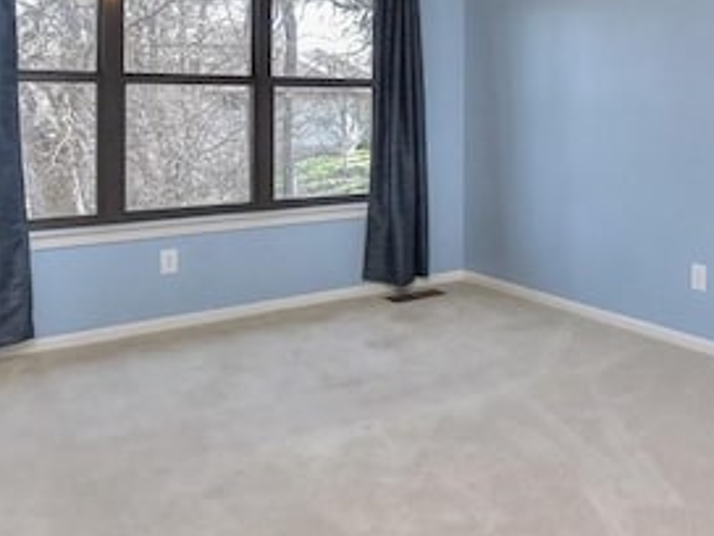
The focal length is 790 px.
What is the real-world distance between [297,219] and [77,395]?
5.19ft

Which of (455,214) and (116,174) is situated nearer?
(116,174)

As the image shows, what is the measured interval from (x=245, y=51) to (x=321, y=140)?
2.23 ft

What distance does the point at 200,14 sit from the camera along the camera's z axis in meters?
4.35

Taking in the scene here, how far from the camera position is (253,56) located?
4499 millimetres

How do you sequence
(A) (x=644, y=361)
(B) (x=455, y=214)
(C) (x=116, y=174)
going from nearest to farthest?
(A) (x=644, y=361), (C) (x=116, y=174), (B) (x=455, y=214)

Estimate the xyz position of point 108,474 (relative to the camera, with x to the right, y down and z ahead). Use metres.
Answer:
(-0.73, 0.62, 2.82)

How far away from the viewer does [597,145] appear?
409 cm

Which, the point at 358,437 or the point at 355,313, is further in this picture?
the point at 355,313

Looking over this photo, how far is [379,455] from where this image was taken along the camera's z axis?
2772 millimetres

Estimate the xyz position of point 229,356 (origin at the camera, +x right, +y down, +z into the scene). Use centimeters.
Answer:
(-54, 38, 395)

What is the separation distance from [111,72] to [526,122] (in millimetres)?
2232

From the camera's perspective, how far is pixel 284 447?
114 inches

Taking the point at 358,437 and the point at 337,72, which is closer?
the point at 358,437

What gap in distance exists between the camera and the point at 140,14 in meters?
4.21

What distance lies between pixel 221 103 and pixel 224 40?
1.12ft

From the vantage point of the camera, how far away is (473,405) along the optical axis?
10.3 feet

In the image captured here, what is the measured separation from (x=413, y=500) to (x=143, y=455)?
3.22 feet

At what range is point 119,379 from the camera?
3732 mm

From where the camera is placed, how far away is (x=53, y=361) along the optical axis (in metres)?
4.04

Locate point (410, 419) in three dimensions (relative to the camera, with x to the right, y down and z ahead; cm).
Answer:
(22, 55, 306)

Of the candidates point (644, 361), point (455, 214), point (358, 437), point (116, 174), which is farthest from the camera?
point (455, 214)

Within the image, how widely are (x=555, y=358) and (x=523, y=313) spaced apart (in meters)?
0.77
